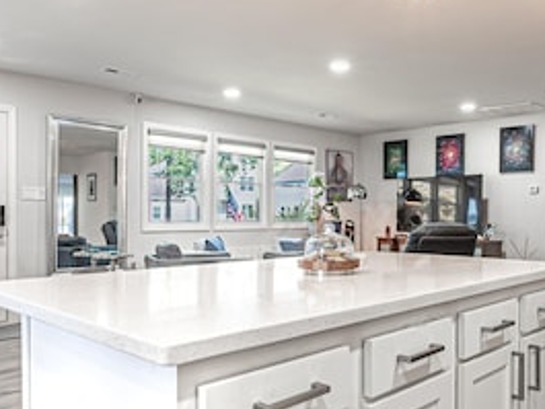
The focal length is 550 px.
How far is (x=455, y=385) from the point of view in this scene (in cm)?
137

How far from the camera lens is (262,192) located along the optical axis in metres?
7.87

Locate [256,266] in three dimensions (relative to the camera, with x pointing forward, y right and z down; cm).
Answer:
(199, -4, 22)

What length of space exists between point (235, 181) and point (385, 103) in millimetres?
2294

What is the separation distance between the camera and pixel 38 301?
1219 mm

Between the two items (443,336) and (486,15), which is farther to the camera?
(486,15)

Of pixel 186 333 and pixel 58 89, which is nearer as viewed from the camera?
pixel 186 333

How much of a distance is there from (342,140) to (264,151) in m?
1.67

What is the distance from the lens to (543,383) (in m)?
1.75

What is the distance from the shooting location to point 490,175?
7.59m

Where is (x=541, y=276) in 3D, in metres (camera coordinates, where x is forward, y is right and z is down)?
(1.70, 0.89, 0.24)

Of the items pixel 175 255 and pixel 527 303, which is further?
pixel 175 255

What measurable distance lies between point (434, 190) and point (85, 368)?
738cm

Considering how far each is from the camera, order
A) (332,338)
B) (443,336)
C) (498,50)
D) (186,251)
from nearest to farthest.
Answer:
(332,338) → (443,336) → (498,50) → (186,251)

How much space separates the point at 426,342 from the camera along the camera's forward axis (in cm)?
127

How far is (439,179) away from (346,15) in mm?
4631

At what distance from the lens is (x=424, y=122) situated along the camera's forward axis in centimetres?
789

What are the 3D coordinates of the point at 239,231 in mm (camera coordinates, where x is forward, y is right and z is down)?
(7584, -387, 373)

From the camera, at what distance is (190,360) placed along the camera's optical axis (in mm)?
823

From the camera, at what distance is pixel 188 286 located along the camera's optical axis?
4.80ft

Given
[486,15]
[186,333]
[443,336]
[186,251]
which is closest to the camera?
[186,333]

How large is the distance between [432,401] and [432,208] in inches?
272

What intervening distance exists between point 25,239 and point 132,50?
231 cm
